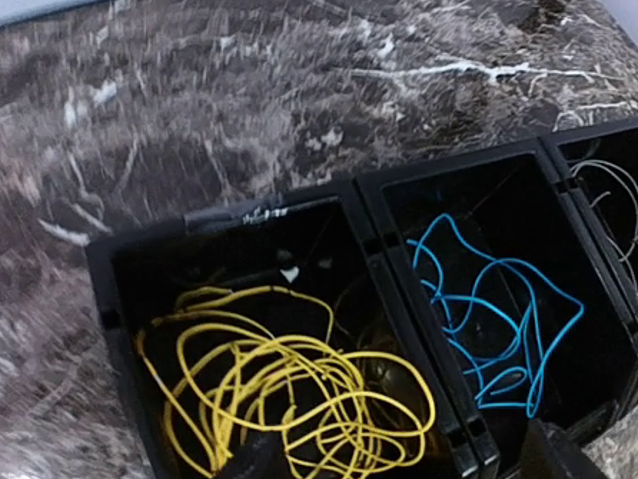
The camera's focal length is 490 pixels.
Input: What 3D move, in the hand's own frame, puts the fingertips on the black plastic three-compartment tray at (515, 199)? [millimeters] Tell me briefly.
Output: Move 70 millimeters right, 34 millimeters down and 202 millimeters forward.
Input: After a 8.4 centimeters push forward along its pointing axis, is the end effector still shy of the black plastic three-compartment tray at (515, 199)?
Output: yes
